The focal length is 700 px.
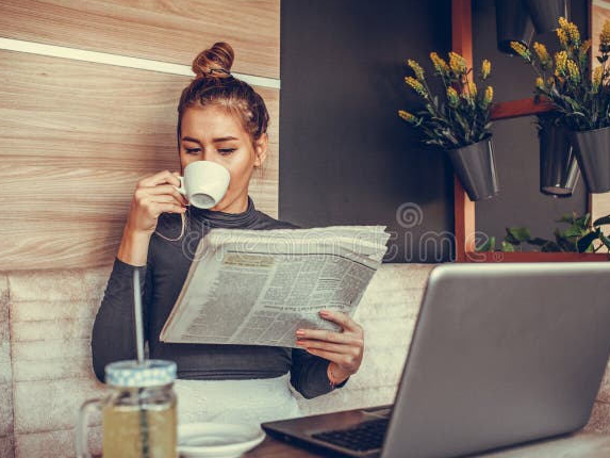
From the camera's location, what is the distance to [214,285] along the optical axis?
1.11 meters

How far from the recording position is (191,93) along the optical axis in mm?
1635

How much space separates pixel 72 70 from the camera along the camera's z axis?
1684 millimetres

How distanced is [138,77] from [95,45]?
127 mm

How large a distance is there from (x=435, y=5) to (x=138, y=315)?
1.99 m

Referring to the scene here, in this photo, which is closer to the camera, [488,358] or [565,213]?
[488,358]

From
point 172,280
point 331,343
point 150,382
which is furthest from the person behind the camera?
point 172,280

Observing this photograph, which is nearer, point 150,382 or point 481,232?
point 150,382

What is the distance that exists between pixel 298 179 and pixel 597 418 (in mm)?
1054

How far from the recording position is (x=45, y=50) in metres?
1.65

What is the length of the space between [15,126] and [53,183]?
6.0 inches

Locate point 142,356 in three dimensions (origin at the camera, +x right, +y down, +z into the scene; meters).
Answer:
(-0.19, 0.15, 0.82)

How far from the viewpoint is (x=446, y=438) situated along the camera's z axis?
86 centimetres

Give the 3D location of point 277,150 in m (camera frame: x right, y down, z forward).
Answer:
(-0.08, -0.23, 2.04)

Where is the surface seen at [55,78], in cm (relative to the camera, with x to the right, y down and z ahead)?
(-58, -35, 166)

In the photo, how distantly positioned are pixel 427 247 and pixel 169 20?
3.72 ft

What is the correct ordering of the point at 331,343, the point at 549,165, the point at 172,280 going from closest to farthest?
the point at 331,343 → the point at 172,280 → the point at 549,165

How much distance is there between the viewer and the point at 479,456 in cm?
92

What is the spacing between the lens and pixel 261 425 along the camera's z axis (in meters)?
1.08

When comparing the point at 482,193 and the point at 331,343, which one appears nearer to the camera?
the point at 331,343

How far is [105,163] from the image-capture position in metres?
1.73

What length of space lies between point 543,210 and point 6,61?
196 cm

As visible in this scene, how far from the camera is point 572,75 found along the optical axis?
185 centimetres
